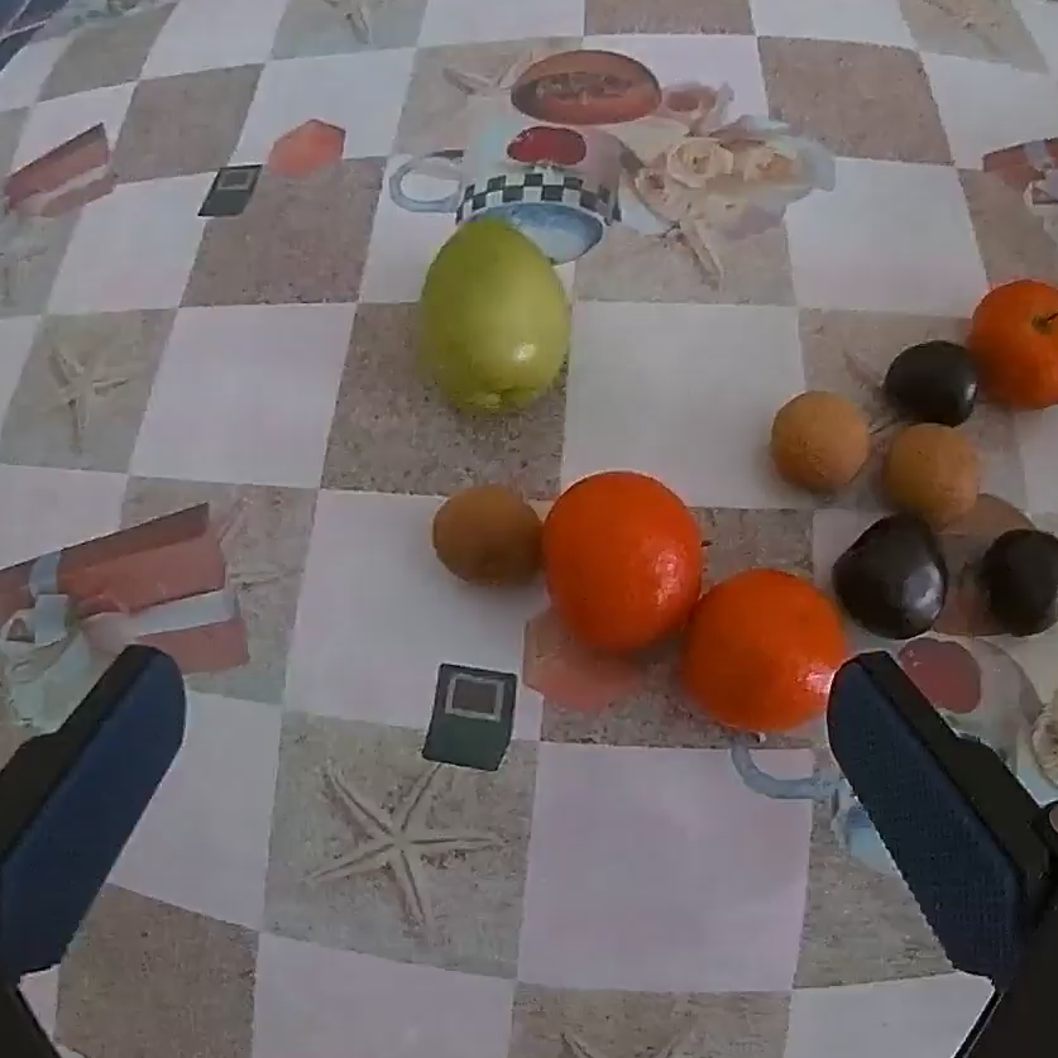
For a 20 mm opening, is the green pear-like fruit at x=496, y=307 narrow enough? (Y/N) N
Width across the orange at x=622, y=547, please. 34 mm
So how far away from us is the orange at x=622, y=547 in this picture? 158 mm
